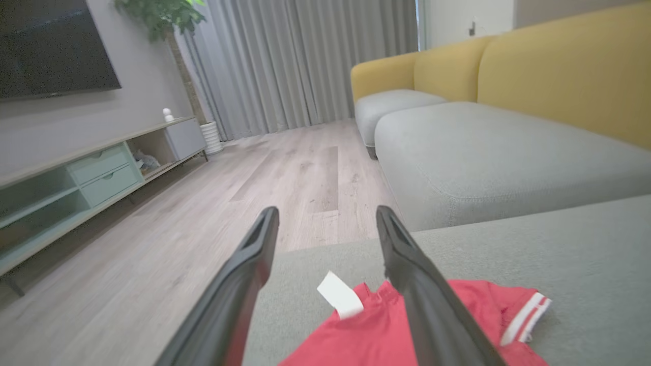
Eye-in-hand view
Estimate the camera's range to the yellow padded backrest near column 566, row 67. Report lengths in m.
0.804

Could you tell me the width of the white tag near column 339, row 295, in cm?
2.5

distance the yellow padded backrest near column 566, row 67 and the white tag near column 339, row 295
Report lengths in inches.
43.8

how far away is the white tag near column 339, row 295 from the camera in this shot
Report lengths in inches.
10.0

